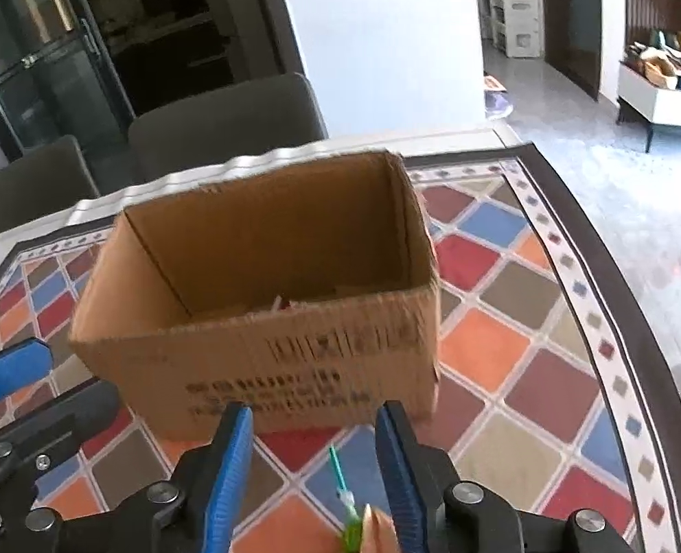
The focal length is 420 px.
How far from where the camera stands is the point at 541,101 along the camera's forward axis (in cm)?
233.3

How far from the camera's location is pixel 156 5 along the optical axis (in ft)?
9.045

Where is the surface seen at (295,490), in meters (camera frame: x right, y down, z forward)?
(-0.032, 0.159, 0.285)

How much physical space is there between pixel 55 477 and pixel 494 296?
46.5cm

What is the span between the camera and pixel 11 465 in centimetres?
7.9

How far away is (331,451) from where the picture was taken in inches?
11.90

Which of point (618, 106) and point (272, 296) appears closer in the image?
point (272, 296)

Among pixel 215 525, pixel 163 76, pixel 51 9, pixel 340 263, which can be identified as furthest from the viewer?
pixel 163 76

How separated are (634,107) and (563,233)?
2.097 meters

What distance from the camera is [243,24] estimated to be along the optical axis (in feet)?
4.393

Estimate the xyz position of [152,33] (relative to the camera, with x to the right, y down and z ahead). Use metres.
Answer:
(-1.513, -2.044, 2.830)

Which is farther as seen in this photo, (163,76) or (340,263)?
(163,76)

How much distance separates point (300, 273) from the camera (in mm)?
389

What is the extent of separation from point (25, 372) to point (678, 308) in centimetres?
166.0

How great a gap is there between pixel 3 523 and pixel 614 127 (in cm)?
273.2

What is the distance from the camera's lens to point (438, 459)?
9.2cm

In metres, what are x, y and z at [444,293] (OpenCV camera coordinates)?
(0.099, 0.016, 0.396)

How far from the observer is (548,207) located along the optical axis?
1.512ft

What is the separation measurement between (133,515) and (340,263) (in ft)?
1.065

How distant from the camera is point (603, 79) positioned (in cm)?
208.4

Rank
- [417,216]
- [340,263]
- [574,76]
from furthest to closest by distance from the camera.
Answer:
[574,76]
[340,263]
[417,216]

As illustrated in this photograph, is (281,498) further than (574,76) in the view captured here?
No

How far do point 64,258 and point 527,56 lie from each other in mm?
3624
